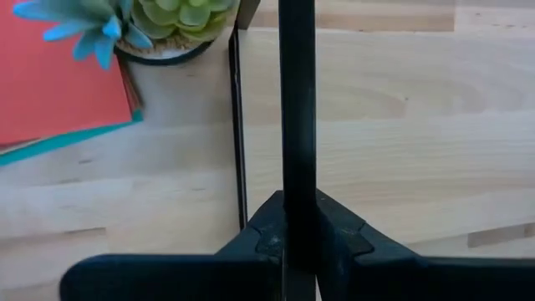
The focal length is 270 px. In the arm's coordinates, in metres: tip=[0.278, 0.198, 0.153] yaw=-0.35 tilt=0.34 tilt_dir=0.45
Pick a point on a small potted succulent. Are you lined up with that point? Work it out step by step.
Small potted succulent: at (168, 21)
Spot straight below the gripper: (249, 161)
Error right in the picture ≈ -0.054 m
Error up in the picture ≈ 0.093 m
Picture right, in the arm's axes = (cos(yaw), sin(yaw)) = (cos(-0.35), sin(-0.35)) = (0.939, -0.343)
Picture up, in the arm's axes = (-sin(yaw), cos(yaw)) = (0.343, 0.939)
Move = error right · picture right + error up · picture up = -0.054 · (0.939, -0.343) + 0.093 · (0.343, 0.939) = (-0.019, 0.106) m
Target = tip + move = (0.278, 0.198) + (-0.019, 0.106) = (0.259, 0.304) m
Length of the move = √((-0.019)² + 0.106²) = 0.108 m
Lined up (within 0.02 m)? 0.108 ≥ 0.02, so no
